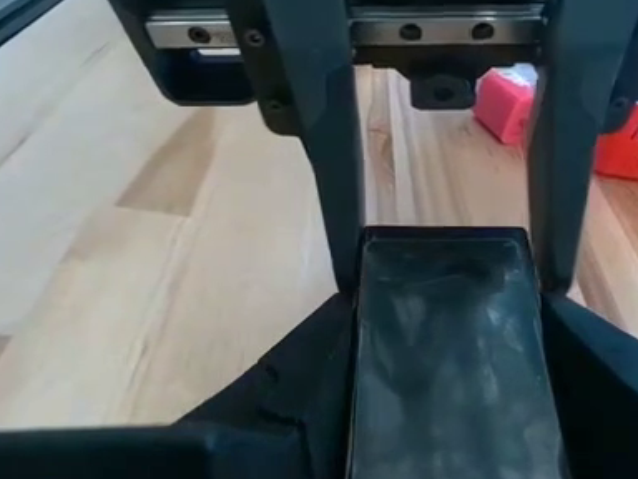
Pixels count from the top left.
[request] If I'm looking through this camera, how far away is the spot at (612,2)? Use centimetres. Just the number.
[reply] 11.3
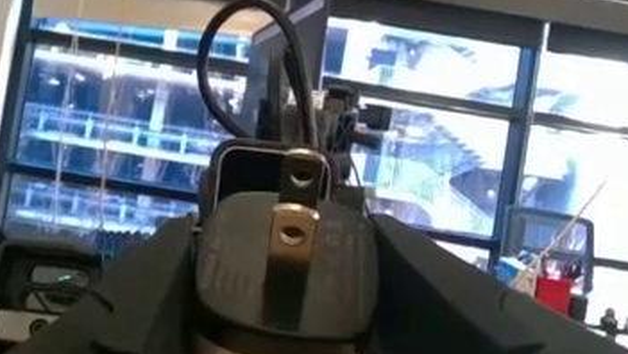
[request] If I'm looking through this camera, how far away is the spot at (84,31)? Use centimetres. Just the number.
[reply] 321.1
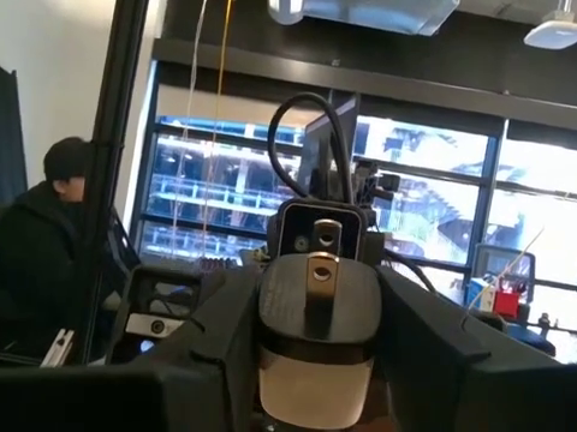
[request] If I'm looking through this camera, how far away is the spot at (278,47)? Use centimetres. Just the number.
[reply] 324.9
